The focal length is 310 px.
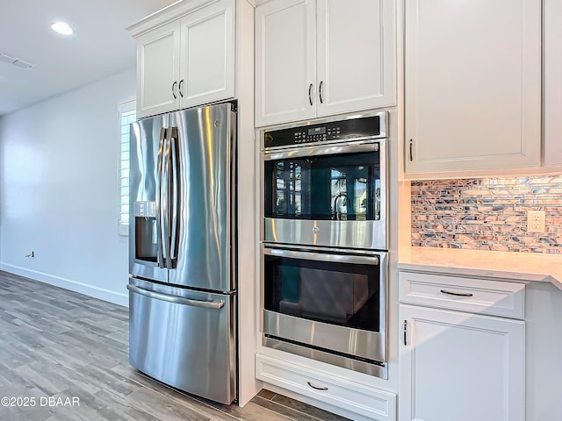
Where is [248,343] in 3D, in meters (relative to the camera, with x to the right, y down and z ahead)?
(-0.20, 0.84, 1.95)

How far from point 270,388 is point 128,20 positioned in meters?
3.13

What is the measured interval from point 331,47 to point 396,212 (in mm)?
991

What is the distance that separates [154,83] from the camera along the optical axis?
222 centimetres

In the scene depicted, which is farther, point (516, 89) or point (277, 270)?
point (277, 270)

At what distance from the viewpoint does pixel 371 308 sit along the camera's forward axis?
1.63 meters

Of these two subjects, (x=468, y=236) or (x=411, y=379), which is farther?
(x=468, y=236)

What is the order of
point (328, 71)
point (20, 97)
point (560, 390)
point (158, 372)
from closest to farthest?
1. point (560, 390)
2. point (328, 71)
3. point (158, 372)
4. point (20, 97)

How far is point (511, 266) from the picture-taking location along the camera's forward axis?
1.42 meters

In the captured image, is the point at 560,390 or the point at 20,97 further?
the point at 20,97

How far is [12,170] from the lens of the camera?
17.8 ft

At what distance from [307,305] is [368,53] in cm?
144

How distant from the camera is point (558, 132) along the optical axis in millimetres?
1392

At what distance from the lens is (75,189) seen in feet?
14.0

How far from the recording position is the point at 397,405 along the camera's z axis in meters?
1.57

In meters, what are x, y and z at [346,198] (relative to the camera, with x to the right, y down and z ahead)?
(0.36, -0.06, 1.68)

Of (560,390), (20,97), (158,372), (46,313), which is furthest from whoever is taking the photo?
(20,97)

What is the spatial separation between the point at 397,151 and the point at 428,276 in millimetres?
638

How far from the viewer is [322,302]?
1772mm

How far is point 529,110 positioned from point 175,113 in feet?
6.36

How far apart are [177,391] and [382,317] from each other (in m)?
1.45

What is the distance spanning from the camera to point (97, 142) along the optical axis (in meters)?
3.97

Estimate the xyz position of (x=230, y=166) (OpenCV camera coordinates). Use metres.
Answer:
(-0.30, -0.26, 1.85)
